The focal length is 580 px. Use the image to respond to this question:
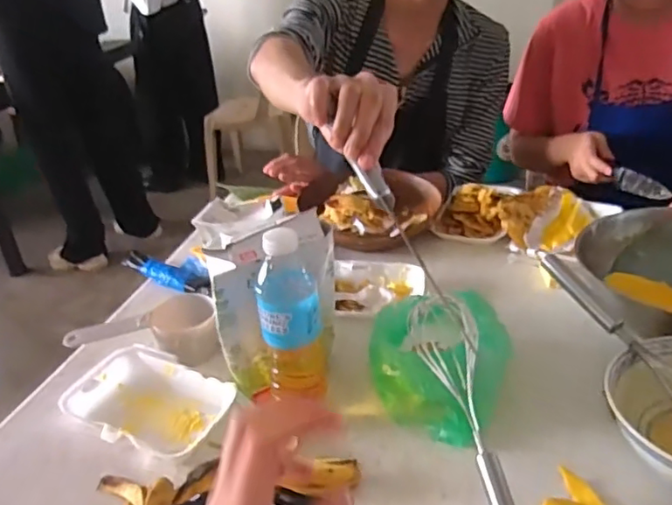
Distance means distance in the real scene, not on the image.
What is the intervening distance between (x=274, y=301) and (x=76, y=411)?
26.7cm

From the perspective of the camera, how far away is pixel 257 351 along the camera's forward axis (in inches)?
24.92

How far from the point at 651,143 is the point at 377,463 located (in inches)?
35.14

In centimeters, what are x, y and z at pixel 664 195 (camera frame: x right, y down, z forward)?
(47.0, -8.2, 84.4)

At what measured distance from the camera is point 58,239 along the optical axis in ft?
7.876

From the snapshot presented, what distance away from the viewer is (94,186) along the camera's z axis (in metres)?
2.328

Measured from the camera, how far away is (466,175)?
45.68 inches

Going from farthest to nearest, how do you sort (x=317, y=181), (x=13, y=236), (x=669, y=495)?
1. (x=13, y=236)
2. (x=317, y=181)
3. (x=669, y=495)

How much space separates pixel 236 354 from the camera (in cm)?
62.4

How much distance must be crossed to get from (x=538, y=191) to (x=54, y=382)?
2.501ft

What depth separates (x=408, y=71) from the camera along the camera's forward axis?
3.499 ft

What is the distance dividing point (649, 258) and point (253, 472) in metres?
0.660

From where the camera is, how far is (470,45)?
1.095 meters

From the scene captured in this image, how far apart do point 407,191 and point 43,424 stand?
648 mm

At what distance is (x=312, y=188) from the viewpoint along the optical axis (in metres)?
1.001

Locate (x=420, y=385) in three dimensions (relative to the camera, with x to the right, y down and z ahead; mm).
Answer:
(85, 133, 588)

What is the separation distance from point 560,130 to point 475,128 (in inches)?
7.30

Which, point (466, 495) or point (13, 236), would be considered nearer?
point (466, 495)

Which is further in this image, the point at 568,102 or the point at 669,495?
the point at 568,102

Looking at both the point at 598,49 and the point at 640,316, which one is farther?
the point at 598,49

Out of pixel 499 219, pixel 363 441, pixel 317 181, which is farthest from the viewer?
pixel 317 181

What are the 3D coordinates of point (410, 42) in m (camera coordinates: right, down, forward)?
(0.133, -0.376, 1.045)

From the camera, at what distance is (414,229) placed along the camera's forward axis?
88.5 centimetres
